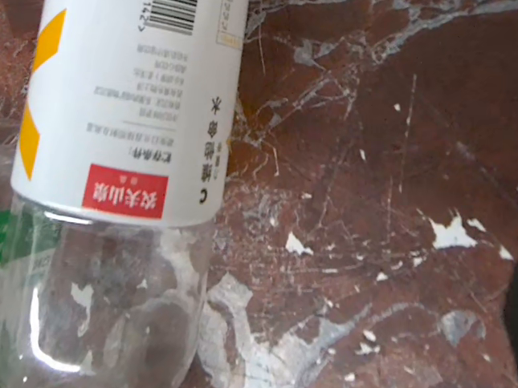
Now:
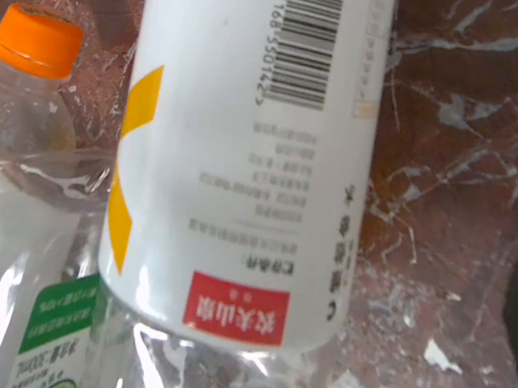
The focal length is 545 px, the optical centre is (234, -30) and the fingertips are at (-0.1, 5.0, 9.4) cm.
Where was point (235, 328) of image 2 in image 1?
[124, 205]
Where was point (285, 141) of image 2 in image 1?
[162, 59]
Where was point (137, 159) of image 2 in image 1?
[44, 86]
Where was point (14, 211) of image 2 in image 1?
out of view
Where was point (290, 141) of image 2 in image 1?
[167, 58]
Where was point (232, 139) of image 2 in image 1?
[120, 59]
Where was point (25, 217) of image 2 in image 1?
out of view
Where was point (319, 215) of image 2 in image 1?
[191, 117]
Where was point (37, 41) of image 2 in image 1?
out of view
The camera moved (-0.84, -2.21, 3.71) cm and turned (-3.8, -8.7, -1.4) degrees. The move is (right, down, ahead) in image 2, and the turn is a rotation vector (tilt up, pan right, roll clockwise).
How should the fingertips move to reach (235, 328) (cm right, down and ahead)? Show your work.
Same point in image 1: (124, 205)
Lens distortion: small
With the camera's turn undone = (124, 205) rotated by (3.8, 8.7, 1.4) degrees = (205, 158)
Parallax in y = 158 - 328 = -170 px
Pixels from centre = 158 - (-30) = 188 px
Depth = (focal length × move down - pixels from centre × move ahead) / parallax = (545 × (-2.21) - 188 × 3.71) / (-170) = (-1204.45 - 697.48) / (-170) = -1901.93 / (-170) = 11.2 cm
Right of the camera ≈ 0.0 cm
Down from the camera ≈ 6.9 cm
Offset = (right, down, depth) - fingertips = (0.0, 6.9, 11.2) - (-0.1, 5.0, 9.4) = (0.1, 1.9, 1.8) cm
Between the fingers? no
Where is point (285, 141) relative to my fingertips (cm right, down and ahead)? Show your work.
Same point in image 1: (162, 59)
Lens distortion: small
With the camera's turn undone = (162, 59) rotated by (3.8, 8.7, 1.4) degrees = (244, 21)
Parallax in y = 21 - 141 = -120 px
Pixels from centre = 21 - (-30) = 51 px
Depth = (focal length × move down - pixels from centre × move ahead) / parallax = (545 × (-2.21) - 51 × 3.71) / (-120) = (-1204.45 - 189.21) / (-120) = -1393.66 / (-120) = 11.6 cm
Right of the camera ≈ 1.1 cm
Down from the camera ≈ 3.4 cm
Offset = (right, down, depth) - fingertips = (1.1, 3.4, 11.6) - (-0.1, 5.0, 9.4) = (1.2, -1.6, 2.2) cm
Between the fingers? no
